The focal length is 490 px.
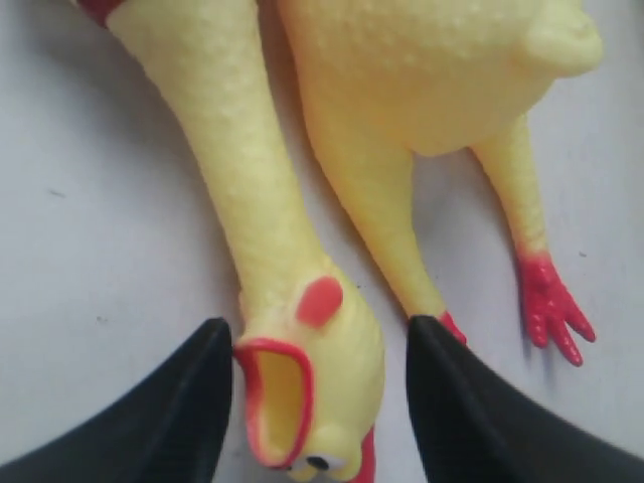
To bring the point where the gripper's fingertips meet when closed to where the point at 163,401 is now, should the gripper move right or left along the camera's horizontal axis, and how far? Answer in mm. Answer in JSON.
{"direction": "left", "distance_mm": 25}

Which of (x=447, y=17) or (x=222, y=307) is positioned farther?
(x=222, y=307)

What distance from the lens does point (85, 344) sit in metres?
0.147

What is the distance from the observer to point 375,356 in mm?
134

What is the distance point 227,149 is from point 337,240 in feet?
0.223

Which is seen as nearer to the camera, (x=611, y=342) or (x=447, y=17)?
(x=447, y=17)

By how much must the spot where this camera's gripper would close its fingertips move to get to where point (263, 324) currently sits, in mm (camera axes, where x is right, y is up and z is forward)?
(-14, 6, 4)

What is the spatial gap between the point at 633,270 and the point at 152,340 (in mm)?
219

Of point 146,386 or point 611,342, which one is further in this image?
point 611,342

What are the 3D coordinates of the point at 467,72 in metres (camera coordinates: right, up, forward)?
(0.039, 0.039, 0.131)

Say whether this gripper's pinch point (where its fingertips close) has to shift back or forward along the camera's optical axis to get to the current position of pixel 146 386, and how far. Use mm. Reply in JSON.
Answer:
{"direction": "back", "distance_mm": 35}

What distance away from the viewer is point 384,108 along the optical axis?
0.145 meters

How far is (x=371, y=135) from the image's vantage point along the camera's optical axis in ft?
0.508

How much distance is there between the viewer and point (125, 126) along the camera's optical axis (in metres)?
0.157

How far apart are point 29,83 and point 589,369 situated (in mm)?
243

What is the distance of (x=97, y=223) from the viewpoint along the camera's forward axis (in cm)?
15.1

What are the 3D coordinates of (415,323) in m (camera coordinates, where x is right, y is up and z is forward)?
(0.021, -0.023, 0.111)

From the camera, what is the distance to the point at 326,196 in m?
0.180

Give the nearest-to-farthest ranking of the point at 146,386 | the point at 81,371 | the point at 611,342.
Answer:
the point at 146,386 → the point at 81,371 → the point at 611,342

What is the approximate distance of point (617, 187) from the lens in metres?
0.240

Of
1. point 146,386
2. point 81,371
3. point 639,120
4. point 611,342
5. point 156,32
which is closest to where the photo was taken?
point 146,386

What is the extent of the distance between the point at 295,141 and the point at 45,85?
7.9 cm

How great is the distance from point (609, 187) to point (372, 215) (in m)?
0.138

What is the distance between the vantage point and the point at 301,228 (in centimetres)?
13.1

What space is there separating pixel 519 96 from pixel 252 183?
3.16 inches

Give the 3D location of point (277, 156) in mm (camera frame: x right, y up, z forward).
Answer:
(-11, 17, 130)

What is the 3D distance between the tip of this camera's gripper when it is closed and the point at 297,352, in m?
0.006
